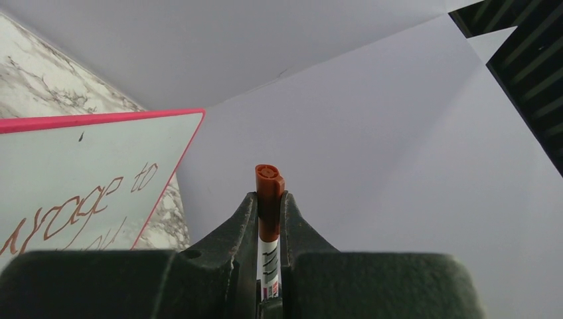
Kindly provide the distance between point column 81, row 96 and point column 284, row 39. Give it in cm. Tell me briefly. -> Around 49.1 cm, point to point.
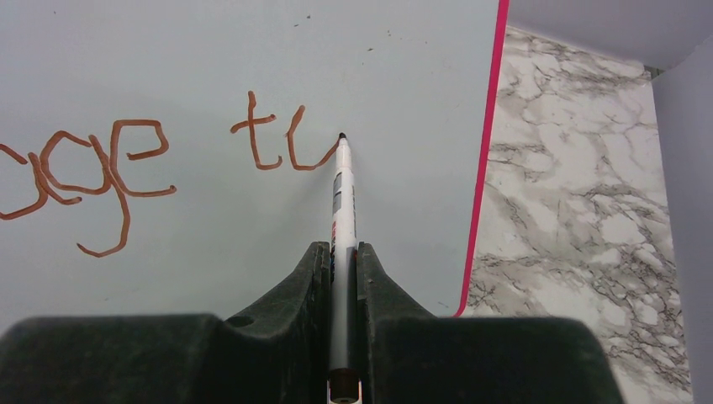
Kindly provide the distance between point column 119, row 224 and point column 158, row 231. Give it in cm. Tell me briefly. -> Around 1.9 cm, point to point.
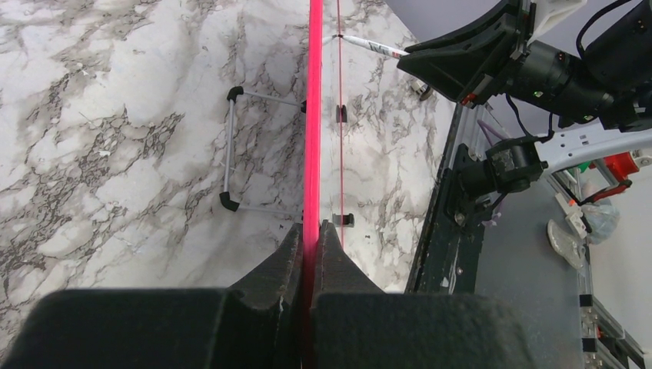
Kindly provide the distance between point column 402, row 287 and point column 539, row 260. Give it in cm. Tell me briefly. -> Around 46.1 cm, point to point.
